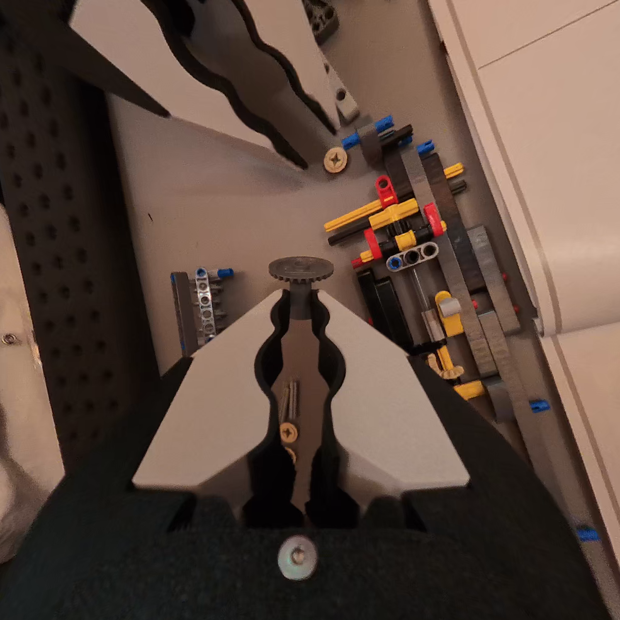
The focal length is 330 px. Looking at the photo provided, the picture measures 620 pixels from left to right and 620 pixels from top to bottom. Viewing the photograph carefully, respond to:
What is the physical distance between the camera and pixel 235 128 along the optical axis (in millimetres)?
153

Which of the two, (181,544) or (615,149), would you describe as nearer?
(181,544)

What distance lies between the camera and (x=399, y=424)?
74mm

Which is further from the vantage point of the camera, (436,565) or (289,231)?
(289,231)

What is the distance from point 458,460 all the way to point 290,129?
19.0 centimetres

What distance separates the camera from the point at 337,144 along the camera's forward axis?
18.8 centimetres

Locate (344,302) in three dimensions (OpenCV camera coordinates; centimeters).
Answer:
(1.9, -0.4, 19.2)

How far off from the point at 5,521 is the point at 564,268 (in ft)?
1.41

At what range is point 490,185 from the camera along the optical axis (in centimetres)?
16.3

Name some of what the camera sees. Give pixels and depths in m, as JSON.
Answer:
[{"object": "dark grey gear wheel", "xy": [300, 268], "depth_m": 0.146}]

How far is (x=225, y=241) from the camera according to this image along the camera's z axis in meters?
0.21

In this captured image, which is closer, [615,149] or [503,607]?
[503,607]

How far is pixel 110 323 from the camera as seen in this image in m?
0.22

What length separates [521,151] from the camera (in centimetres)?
14.9

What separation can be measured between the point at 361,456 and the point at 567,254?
13.1cm

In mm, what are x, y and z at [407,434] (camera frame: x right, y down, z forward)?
(21, 27, 72)

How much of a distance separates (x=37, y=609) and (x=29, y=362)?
0.34 metres

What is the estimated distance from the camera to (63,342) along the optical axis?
239 mm
